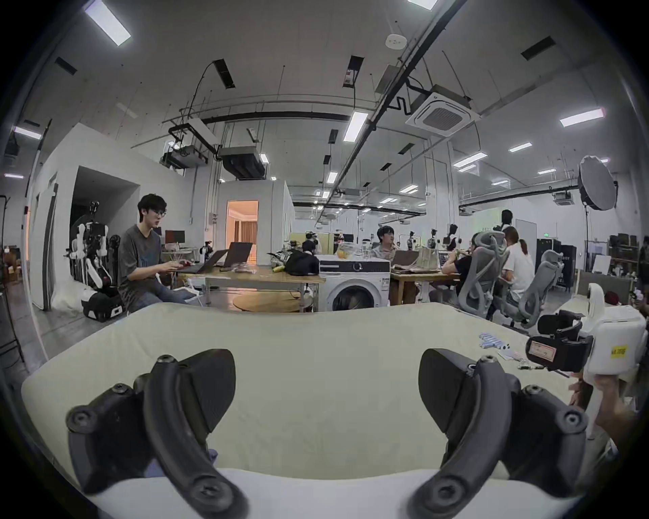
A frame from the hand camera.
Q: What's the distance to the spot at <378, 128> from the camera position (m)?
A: 5.72
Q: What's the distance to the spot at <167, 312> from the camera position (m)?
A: 0.83
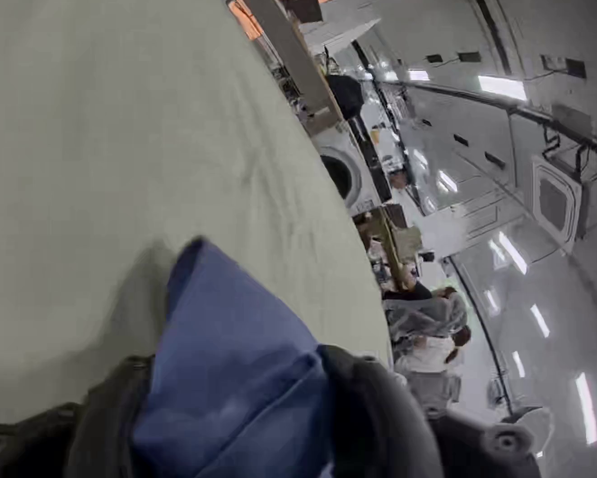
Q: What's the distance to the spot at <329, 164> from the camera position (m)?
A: 1.48
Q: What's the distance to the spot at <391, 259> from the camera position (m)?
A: 1.81
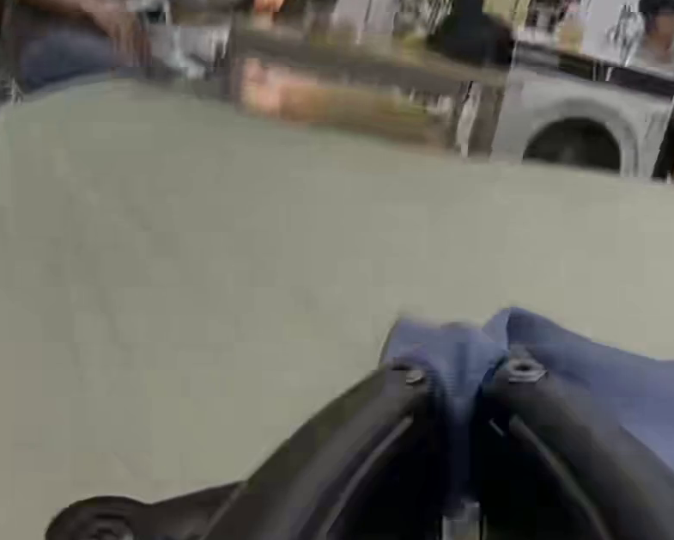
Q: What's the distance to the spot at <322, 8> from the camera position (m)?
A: 1.49
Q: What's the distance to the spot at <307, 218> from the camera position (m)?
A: 0.75
